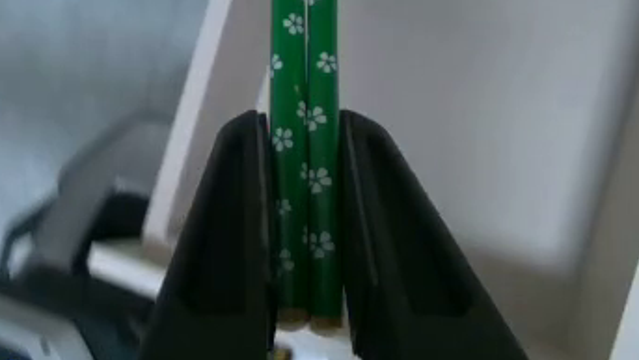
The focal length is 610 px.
farther one between the surface at (597, 69) and the surface at (4, 40):
the surface at (4, 40)
the surface at (21, 314)–the surface at (114, 325) distance:
7 centimeters
the surface at (71, 215) vs the surface at (546, 23) depth delta:
22 centimeters
the surface at (21, 314) vs the surface at (149, 45) nearer camera:
the surface at (21, 314)
viewer distance to the surface at (114, 325):
43 centimeters
direct distance the surface at (149, 45)–the surface at (597, 69):
75 centimeters
